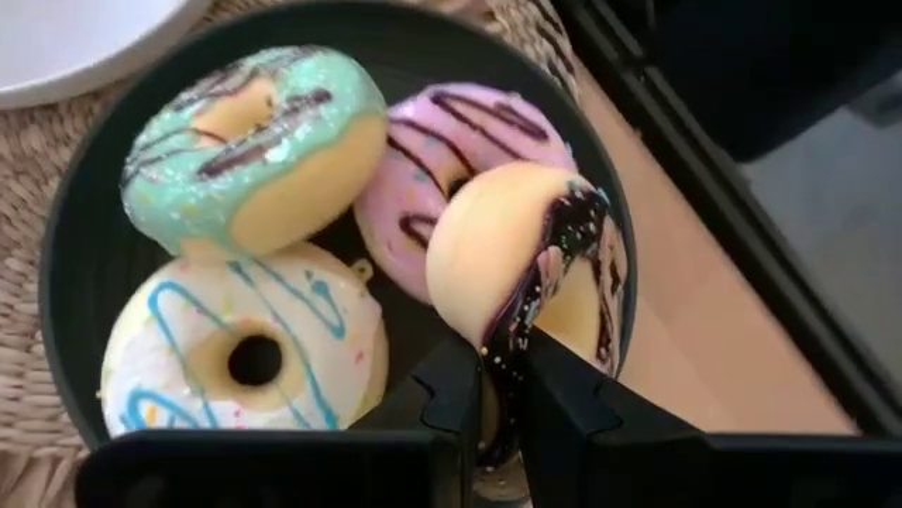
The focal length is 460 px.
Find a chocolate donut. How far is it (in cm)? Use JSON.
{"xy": [529, 268], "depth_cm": 9.0}
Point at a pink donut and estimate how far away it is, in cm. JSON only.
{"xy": [458, 155], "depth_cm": 14.6}
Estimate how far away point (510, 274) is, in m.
0.09
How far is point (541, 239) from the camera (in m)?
0.09
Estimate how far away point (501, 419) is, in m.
0.09
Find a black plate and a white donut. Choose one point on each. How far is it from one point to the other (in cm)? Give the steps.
Black plate: at (85, 225), depth ≈ 14.8 cm
White donut: at (243, 357), depth ≈ 14.3 cm
Offset across the image ≈ 6.9 cm
Depth offset = 14.8 - 14.3 = 0.5 cm
Straight-line distance = √(offset across the image² + depth offset²) = √(6.9² + 0.5²) = 6.9 cm
